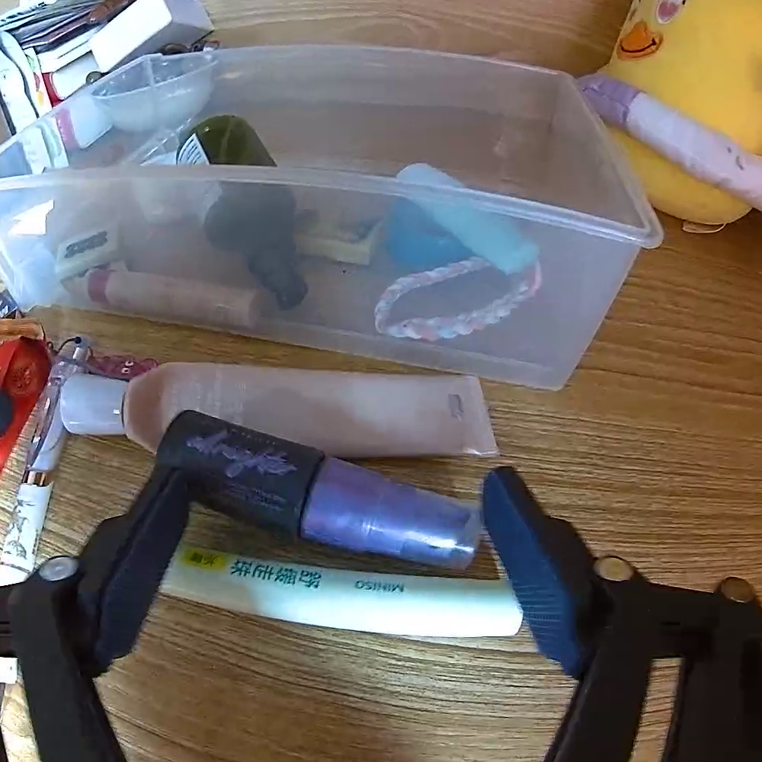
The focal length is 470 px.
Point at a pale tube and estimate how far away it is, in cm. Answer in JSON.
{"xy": [342, 596], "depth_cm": 10.8}
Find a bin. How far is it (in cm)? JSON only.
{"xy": [312, 215], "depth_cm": 12.5}
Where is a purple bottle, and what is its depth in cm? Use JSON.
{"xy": [327, 497], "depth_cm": 11.3}
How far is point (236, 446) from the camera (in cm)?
12.1
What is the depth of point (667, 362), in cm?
16.2
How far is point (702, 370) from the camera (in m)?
0.16
